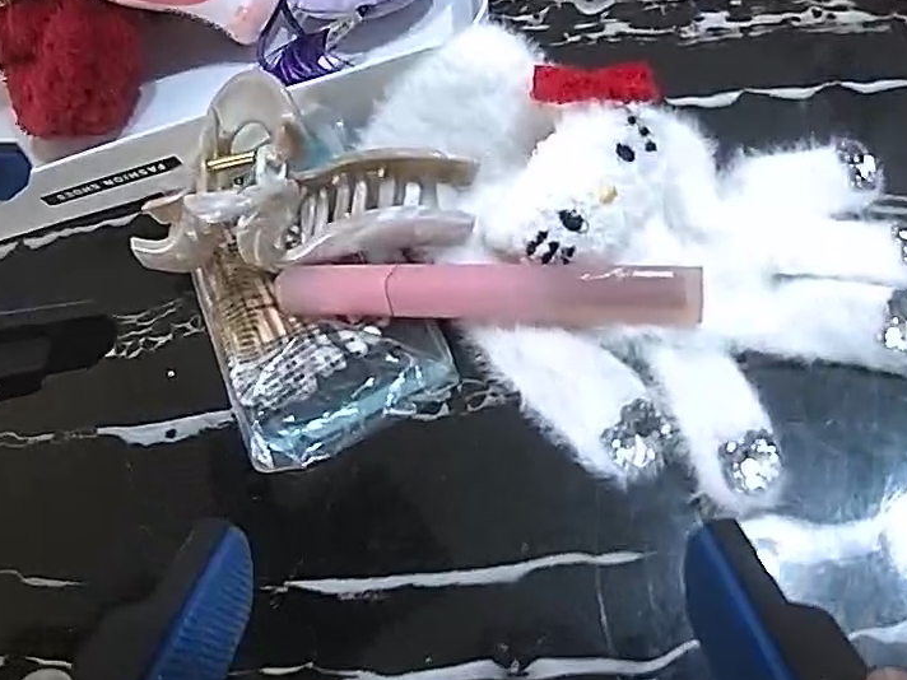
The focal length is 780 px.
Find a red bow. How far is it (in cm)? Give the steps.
Position in the image: (626, 83)
Edges: (531, 85), (655, 82)
Size in the image = sqrt((655 - 531)^2 + (85 - 82)^2) = 124 px
Actual size ≈ 3.8 cm
Distance = focal length * actual size / size in the image = 780 * 3.8 / 124 = 23.9 cm
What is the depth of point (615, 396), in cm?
21.4
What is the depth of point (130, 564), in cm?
23.8
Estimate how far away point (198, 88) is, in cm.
32.2
